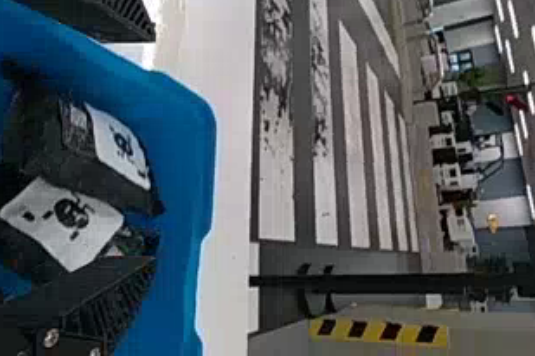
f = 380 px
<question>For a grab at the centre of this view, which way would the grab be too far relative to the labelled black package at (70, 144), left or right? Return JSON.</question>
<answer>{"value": "right"}</answer>
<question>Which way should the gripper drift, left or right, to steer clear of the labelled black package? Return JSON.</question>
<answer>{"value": "right"}</answer>
